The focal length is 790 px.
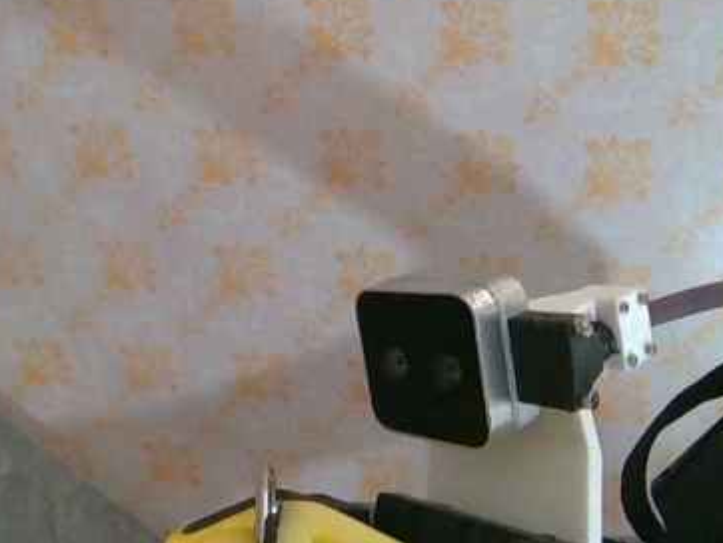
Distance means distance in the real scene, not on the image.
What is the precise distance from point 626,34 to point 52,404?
0.536m

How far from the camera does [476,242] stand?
0.601 m

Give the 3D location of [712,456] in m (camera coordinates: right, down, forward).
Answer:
(0.102, 0.054, 0.246)

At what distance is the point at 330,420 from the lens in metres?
0.662

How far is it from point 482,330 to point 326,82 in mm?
392

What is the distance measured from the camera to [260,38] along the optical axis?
545mm

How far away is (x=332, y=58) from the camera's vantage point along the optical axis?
0.551 metres

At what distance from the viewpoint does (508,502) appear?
0.714 feet

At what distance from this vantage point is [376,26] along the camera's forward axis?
54.2 cm

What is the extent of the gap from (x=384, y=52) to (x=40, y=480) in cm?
42.0

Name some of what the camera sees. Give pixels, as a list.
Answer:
- small wire ring (268, 508)

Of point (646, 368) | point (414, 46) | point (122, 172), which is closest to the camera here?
point (414, 46)

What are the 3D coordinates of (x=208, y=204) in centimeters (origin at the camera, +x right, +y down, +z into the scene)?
(-11.7, -5.1, 59.2)

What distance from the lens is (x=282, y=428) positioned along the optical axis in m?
0.666

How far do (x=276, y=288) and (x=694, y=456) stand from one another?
40.4 centimetres

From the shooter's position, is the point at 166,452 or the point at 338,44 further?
the point at 166,452

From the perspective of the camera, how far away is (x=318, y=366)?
0.643 meters

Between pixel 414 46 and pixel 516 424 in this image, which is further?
pixel 414 46
